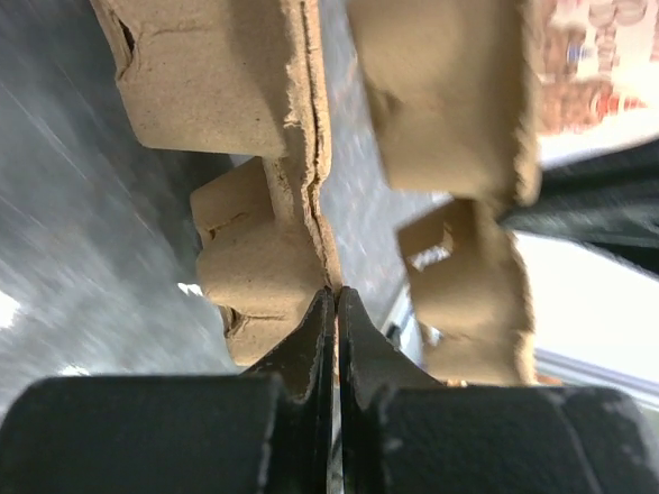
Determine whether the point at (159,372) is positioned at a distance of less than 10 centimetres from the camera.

No

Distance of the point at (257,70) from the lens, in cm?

12.2 centimetres

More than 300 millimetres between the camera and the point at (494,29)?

No

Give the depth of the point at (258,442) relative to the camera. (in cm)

3.2 centimetres

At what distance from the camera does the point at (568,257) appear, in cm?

61.9 centimetres

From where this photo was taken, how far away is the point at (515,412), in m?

0.032 metres

